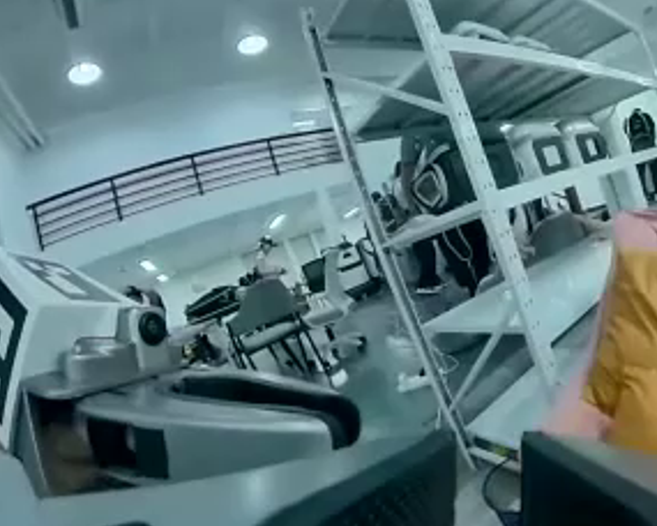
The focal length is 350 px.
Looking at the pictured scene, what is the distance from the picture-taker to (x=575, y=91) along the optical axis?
1.308m

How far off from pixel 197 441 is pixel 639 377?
0.597 meters

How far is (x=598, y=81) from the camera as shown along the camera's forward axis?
1206 millimetres

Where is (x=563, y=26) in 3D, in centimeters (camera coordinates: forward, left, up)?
(138.7, -114.0, 135.2)

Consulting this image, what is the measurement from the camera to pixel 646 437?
0.325 meters

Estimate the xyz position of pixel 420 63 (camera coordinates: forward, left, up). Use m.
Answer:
(0.843, -0.205, 0.533)

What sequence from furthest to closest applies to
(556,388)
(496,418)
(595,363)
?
(496,418) > (556,388) > (595,363)

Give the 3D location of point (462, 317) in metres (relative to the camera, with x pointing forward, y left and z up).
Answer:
(1.169, -0.460, -0.197)

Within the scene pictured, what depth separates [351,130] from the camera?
1.283m

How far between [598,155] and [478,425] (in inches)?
53.59

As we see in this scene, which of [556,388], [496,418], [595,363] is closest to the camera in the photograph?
[595,363]

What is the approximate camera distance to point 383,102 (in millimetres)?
1063

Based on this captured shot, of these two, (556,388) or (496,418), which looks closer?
(556,388)

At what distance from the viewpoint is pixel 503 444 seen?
1073 millimetres

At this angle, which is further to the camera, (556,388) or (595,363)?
(556,388)

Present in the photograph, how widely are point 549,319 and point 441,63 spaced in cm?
75.8

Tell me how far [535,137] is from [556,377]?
0.892 meters

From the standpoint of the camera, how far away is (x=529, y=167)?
1.082 metres

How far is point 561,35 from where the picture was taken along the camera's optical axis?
4.896 ft

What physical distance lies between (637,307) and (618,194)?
217.9cm

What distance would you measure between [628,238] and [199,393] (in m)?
0.914

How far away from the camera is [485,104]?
1.334 m
